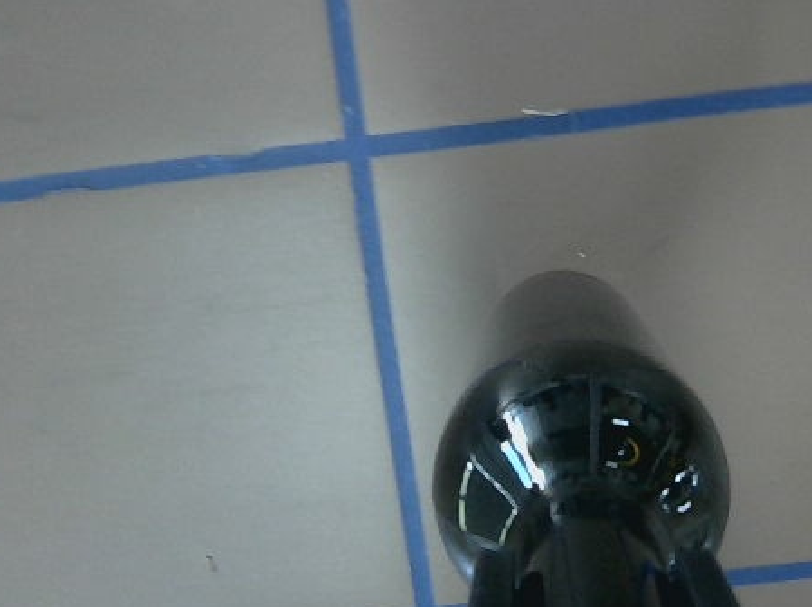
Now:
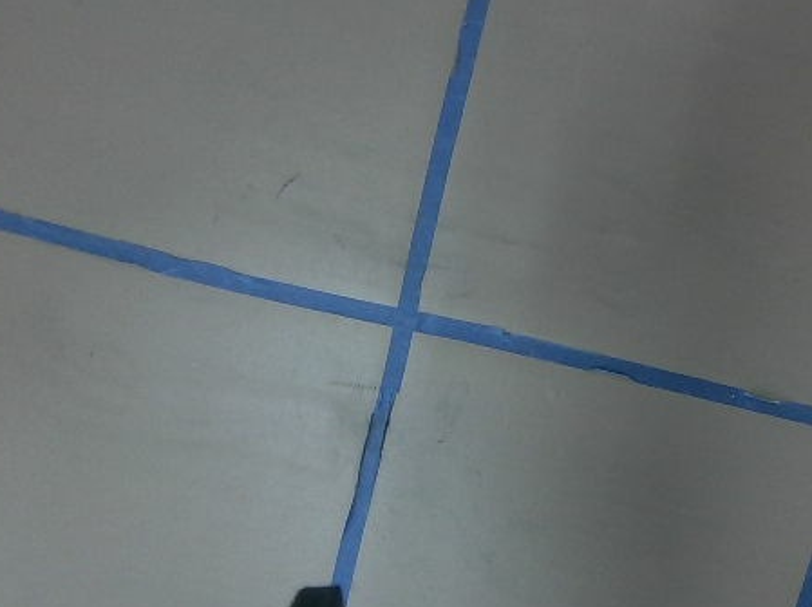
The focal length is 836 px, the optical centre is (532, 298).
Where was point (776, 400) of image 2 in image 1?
[251, 152]
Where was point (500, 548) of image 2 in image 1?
[52, 412]
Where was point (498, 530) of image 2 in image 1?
[41, 395]
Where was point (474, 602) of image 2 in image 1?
[56, 475]
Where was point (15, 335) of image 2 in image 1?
out of view
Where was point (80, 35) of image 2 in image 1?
out of view
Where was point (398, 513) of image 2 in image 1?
out of view
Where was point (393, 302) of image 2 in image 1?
out of view
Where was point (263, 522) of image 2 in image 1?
out of view
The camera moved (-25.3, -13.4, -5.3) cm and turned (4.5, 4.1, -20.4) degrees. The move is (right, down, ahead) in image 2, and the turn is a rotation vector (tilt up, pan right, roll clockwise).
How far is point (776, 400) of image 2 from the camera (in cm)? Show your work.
In image 1: (251, 152)
Lens distortion: small
Corrected for the turn = (251, 152) rotated by (-4.5, -4.1, 20.4) degrees = (247, 115)
Shift in x = 247 − 776 = -529 px
Pixels from centre = 247 − 532 = -285 px
Depth = (focal length × move right − pixels from centre × move ahead) / shift = (836 × (-25.3) − (-285) × (-5.3)) / (-529) = (-21150.8 − 1510.5) / (-529) = -22661.3 / (-529) = 42.8 cm
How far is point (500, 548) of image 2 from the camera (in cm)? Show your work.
In image 1: (52, 412)
Lens distortion: small
Corrected for the turn = (52, 412) rotated by (-4.5, -4.1, 20.4) degrees = (-55, 289)
Shift in x = -55 − 500 = -555 px
Pixels from centre = -55 − 532 = -587 px
Depth = (focal length × move right − pixels from centre × move ahead) / shift = (836 × (-25.3) − (-587) × (-5.3)) / (-555) = (-21150.8 − 3111.1) / (-555) = -24261.9 / (-555) = 43.7 cm
